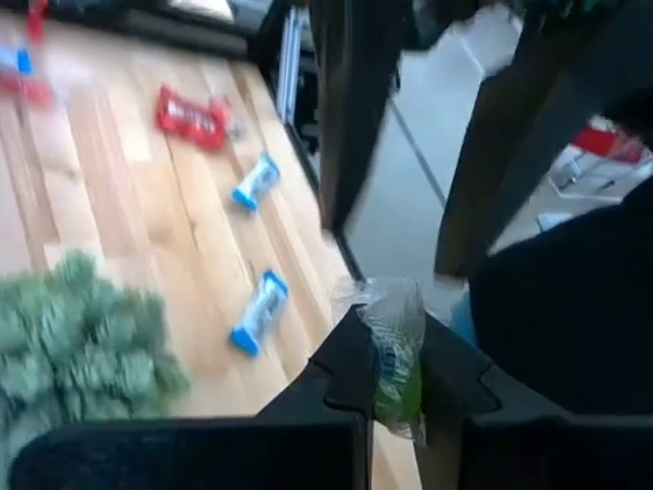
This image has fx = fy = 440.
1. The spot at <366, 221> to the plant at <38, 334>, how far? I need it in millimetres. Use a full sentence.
The spot at <366, 221> and the plant at <38, 334> sit about 1806 millimetres from each other.
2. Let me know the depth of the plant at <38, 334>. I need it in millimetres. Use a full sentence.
The camera is separated from the plant at <38, 334> by 226 millimetres.
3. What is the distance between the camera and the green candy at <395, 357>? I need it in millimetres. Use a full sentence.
The green candy at <395, 357> lies at roughly 89 millimetres from the camera.
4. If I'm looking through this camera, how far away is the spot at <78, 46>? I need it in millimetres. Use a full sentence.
The spot at <78, 46> has a depth from the camera of 505 millimetres.
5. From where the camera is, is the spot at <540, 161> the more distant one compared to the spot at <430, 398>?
Yes.
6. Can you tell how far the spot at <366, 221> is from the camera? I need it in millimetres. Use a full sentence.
Looking through the camera, the spot at <366, 221> is about 1996 millimetres away.
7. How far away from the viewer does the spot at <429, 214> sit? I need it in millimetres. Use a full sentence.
Relative to the camera, the spot at <429, 214> sits at a depth of 2322 millimetres.
